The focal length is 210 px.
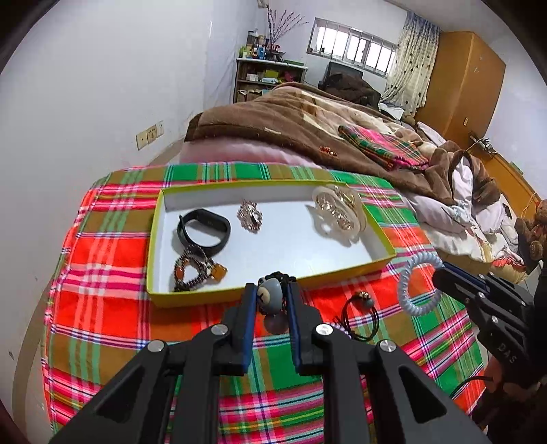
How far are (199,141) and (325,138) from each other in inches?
15.41

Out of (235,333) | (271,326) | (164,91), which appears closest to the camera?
(235,333)

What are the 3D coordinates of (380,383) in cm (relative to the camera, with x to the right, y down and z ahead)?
(3.8, 5.1, 5.2)

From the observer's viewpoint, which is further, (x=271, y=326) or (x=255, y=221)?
(x=255, y=221)

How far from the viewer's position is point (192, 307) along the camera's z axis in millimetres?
187

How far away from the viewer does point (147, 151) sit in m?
1.010

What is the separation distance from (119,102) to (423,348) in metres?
1.251

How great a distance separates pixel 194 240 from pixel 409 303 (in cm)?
22.8

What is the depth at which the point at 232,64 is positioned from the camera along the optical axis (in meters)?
1.584

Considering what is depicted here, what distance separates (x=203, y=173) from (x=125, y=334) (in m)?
0.269

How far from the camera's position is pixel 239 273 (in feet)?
0.716

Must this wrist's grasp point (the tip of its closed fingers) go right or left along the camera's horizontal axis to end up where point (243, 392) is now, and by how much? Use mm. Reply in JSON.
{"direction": "left", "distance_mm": 22}

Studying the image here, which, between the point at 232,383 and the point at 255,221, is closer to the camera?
the point at 232,383

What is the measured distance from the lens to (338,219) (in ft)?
0.936

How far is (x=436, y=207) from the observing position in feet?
1.650

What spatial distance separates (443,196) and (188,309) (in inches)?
33.19

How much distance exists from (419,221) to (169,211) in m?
0.656

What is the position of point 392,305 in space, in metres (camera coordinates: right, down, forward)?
(0.150, 0.086, 0.217)

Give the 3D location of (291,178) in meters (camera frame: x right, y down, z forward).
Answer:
(0.037, -0.099, 0.357)

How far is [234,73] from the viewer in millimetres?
1706

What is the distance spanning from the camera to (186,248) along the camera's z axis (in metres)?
0.208

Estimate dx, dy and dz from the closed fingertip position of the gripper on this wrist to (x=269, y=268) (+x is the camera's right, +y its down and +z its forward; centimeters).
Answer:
(-0.1, 0.1, 9.8)

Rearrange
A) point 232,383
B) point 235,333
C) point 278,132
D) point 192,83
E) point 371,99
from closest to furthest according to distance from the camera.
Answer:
point 235,333 → point 232,383 → point 278,132 → point 192,83 → point 371,99

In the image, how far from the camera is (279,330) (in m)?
0.117

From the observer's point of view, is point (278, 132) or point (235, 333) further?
point (278, 132)

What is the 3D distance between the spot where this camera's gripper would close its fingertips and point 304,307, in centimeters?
3.9

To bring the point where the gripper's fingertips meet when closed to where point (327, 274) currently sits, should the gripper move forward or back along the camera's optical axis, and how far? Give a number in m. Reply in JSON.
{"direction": "forward", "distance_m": 0.070}
